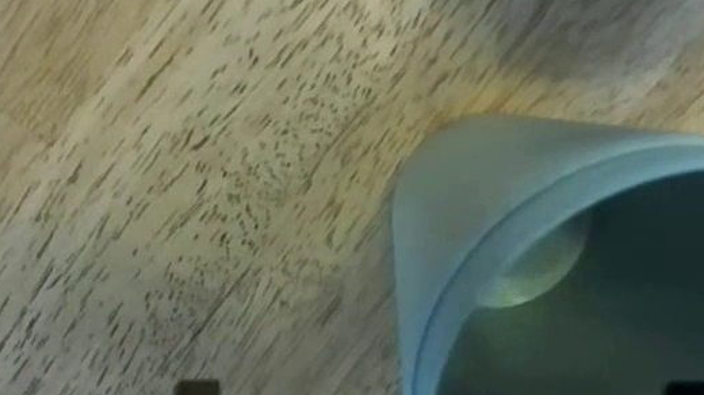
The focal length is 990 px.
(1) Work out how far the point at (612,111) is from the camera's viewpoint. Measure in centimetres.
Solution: 30.0 centimeters.
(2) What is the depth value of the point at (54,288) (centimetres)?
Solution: 29.3 centimeters.
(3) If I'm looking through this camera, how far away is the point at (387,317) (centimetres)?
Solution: 30.8 centimeters.
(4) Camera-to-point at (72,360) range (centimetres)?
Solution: 29.9 centimeters.
